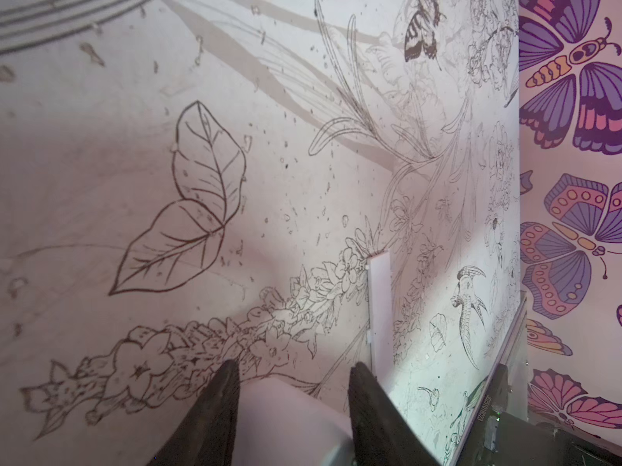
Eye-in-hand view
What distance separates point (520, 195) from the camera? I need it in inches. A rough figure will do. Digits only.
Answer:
21
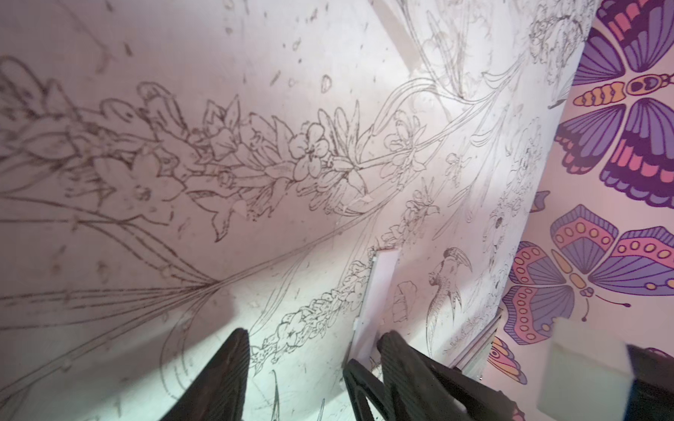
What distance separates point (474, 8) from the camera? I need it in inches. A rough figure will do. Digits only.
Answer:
6
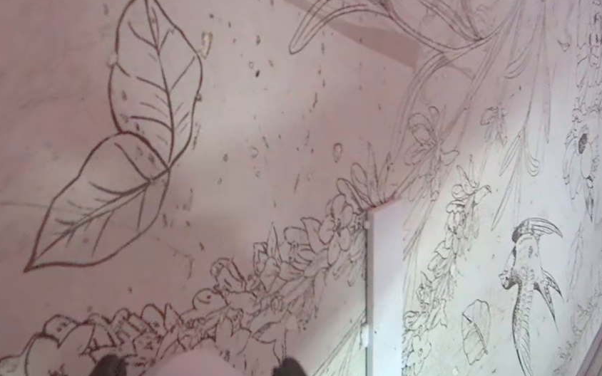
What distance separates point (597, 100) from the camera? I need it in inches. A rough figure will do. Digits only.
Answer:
18
